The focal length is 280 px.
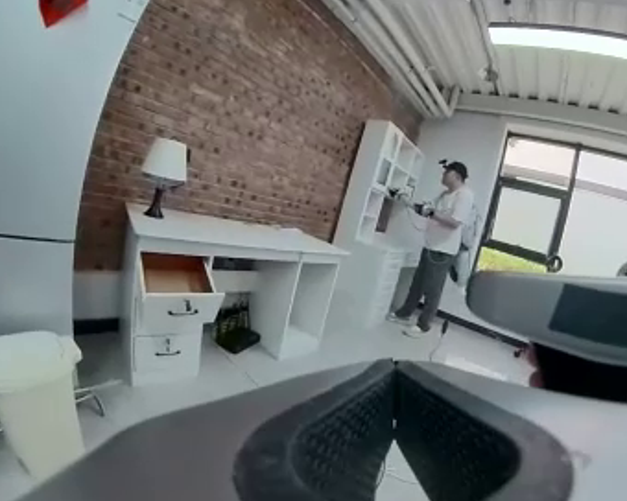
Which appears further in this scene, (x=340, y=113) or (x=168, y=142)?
(x=340, y=113)

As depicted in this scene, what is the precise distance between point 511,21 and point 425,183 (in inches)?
84.85

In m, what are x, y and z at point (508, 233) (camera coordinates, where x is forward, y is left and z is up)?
(2.862, -2.386, 0.177)

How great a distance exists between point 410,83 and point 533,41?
151.3 centimetres

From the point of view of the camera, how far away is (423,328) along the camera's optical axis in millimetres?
2552

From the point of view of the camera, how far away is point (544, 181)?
2.501 metres

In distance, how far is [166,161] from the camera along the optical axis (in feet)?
3.971

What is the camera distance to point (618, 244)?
77.32 inches

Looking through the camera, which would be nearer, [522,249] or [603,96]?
[603,96]

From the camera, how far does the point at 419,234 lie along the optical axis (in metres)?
3.125

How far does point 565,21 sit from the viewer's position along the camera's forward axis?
1065mm

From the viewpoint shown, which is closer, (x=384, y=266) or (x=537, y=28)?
(x=537, y=28)

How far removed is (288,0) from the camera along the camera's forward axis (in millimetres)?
1543

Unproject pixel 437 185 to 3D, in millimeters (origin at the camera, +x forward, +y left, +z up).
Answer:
(3181, -1555, 829)

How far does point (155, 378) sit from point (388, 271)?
74.85 inches

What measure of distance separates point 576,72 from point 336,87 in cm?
229.8

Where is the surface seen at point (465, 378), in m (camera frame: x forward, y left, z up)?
(0.082, -0.050, -0.046)

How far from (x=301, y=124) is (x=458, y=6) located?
165.8 cm

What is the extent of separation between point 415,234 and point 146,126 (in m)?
2.821

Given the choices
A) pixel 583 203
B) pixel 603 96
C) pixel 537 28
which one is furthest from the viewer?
pixel 583 203

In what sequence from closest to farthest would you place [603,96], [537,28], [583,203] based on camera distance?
1. [537,28]
2. [603,96]
3. [583,203]

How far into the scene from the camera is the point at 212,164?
1735mm

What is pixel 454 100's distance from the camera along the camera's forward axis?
2815 mm
